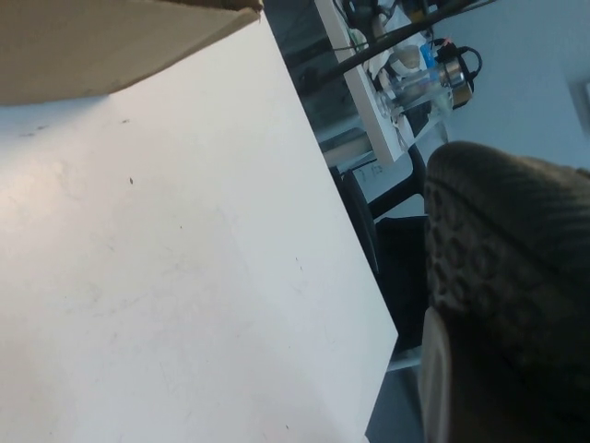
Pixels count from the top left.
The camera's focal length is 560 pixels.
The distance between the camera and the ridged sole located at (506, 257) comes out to 8.8 cm.
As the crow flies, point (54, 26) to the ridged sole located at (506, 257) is 19.7 cm.
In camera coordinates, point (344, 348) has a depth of 61.6 cm.
